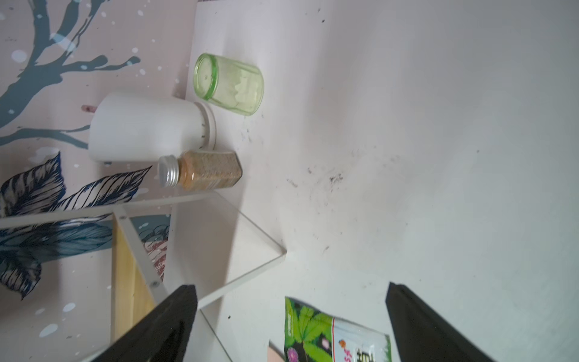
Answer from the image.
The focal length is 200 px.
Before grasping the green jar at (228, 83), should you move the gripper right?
no

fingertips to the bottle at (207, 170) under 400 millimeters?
yes

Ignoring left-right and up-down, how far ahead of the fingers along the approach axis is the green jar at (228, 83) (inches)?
approx. 9.3 inches

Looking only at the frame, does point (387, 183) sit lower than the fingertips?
no

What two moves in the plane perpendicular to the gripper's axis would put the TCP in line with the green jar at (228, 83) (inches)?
3.4 inches left / 2.9 inches up

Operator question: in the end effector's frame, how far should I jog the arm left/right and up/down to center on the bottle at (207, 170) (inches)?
5.0 inches left / 1.5 inches down

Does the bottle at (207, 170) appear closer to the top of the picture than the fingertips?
yes

